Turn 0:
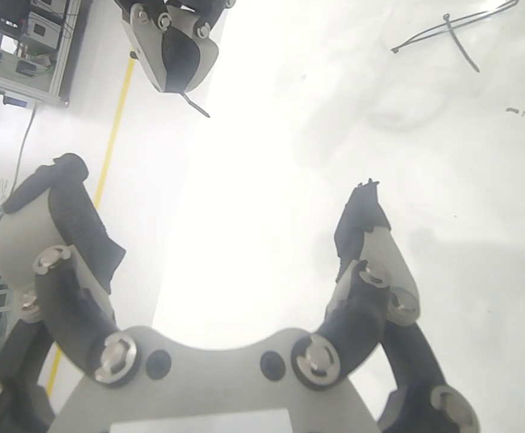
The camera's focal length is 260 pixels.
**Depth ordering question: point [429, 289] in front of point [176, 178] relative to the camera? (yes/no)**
Yes

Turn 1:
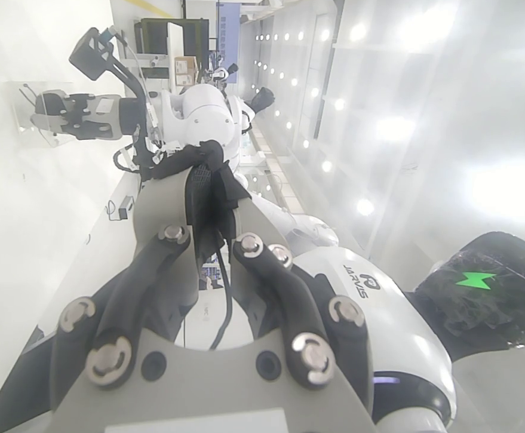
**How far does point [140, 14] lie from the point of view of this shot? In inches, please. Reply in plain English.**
Depth: 109.0 inches.

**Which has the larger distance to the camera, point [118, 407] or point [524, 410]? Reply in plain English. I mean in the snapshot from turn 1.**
Point [524, 410] is further away.

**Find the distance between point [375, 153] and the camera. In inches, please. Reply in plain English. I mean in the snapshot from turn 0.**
Looks like 12.3 inches.

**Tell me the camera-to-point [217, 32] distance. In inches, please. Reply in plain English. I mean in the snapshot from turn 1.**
I'd estimate 217.0 inches.

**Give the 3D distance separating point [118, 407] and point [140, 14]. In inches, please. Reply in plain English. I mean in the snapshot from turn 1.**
My estimate is 157.6 inches.

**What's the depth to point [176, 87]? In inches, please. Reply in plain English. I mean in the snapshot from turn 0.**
Around 6.3 inches.

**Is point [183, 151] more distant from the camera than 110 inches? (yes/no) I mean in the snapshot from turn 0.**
No

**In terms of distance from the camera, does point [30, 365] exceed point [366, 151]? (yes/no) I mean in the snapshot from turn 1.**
No

